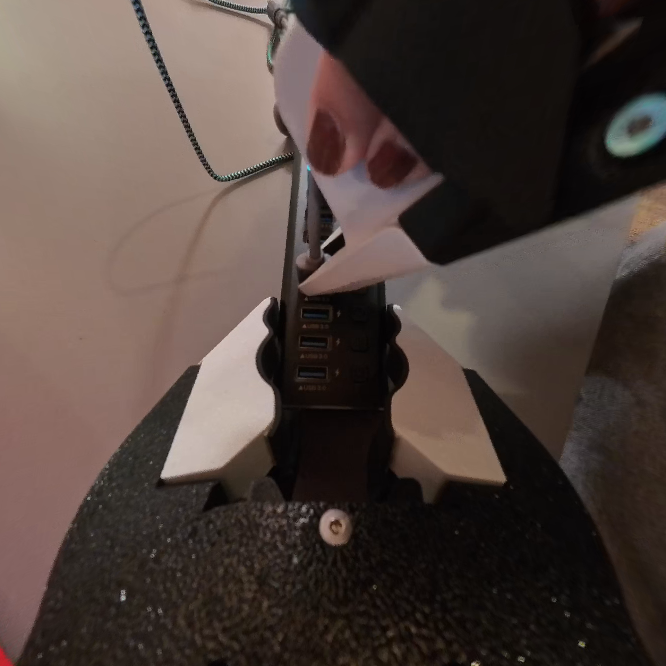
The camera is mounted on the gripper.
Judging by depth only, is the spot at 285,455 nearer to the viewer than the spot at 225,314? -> yep
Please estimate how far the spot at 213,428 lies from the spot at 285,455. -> The distance from the spot at 213,428 to the spot at 285,455 is 6.7 cm.
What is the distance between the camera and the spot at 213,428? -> The spot at 213,428 appears at a camera distance of 7.1 cm.
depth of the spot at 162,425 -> Looking through the camera, the spot at 162,425 is about 7.2 cm away.
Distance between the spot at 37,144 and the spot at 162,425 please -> The segment joining the spot at 37,144 and the spot at 162,425 has a length of 24.6 cm.
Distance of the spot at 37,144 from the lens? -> From the look of it, the spot at 37,144 is 18.9 cm from the camera.
